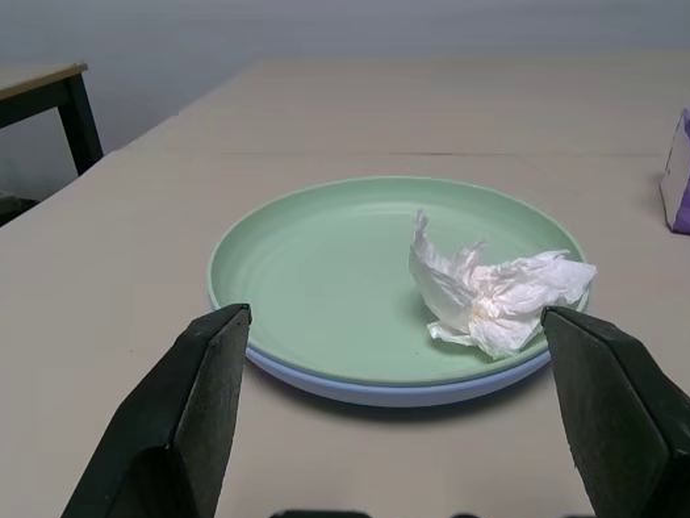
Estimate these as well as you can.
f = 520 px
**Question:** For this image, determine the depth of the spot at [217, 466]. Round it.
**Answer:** Estimated at 4 inches.

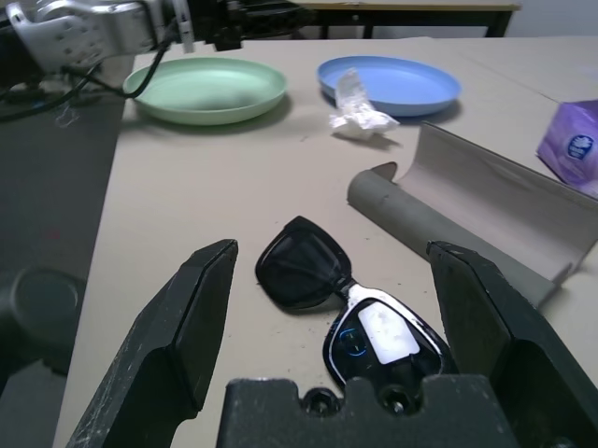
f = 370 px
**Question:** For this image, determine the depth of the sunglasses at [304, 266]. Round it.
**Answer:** Estimated at 9 inches.

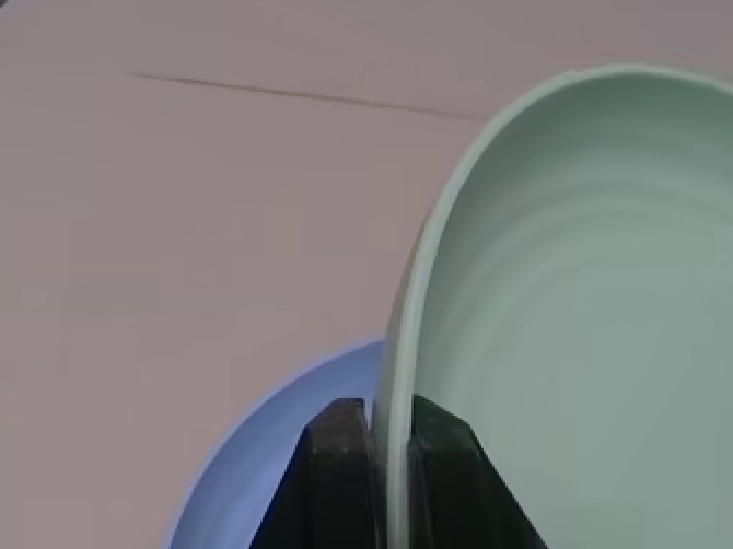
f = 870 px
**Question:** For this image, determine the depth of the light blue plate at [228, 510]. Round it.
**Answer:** Estimated at 9 inches.

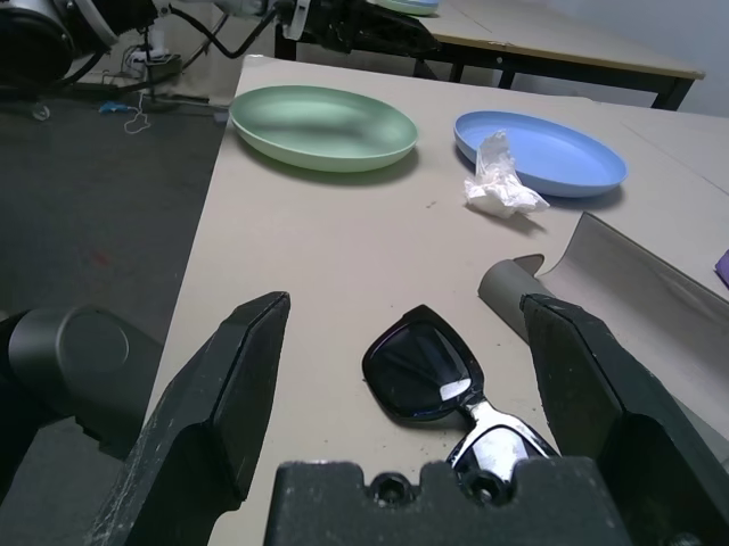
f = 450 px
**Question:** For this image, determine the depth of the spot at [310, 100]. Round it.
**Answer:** Estimated at 20 inches.

